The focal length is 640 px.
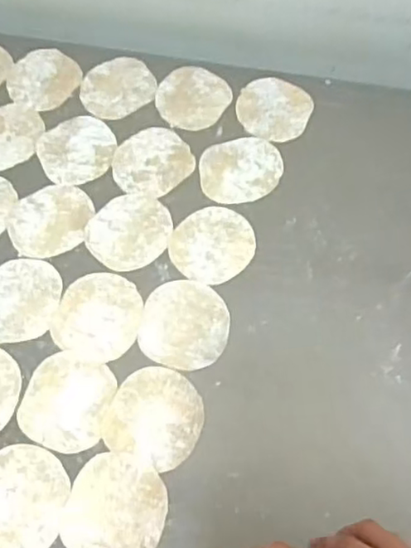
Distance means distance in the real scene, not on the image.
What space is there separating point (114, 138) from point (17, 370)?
266 millimetres

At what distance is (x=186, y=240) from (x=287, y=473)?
0.774 feet

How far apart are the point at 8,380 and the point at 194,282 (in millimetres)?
182

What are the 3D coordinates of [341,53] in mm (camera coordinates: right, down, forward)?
(150, -240, 733)

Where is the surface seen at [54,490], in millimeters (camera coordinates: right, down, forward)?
(-118, 168, 487)

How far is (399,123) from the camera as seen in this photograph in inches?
26.15

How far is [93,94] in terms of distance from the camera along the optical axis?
2.335 feet

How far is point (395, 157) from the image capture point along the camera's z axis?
2.114 feet

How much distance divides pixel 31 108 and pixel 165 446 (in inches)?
15.62

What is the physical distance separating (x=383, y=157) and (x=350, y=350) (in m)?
0.213

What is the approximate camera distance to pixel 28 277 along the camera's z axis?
0.591 m

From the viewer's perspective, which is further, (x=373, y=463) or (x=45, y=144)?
(x=45, y=144)

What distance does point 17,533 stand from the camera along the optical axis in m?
0.469

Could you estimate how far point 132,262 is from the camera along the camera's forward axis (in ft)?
1.956

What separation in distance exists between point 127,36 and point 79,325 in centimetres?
38.1

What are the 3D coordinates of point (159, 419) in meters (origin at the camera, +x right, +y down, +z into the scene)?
(-0.037, 0.118, 0.514)

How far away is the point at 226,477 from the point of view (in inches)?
19.25

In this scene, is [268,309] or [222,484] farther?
[268,309]

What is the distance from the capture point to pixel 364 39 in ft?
2.363

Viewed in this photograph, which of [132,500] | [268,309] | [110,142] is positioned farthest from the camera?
[110,142]

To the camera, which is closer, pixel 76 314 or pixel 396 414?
pixel 396 414

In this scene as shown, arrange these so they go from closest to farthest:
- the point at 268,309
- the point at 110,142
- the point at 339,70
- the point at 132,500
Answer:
the point at 132,500
the point at 268,309
the point at 110,142
the point at 339,70

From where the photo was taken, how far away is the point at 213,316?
56.5cm
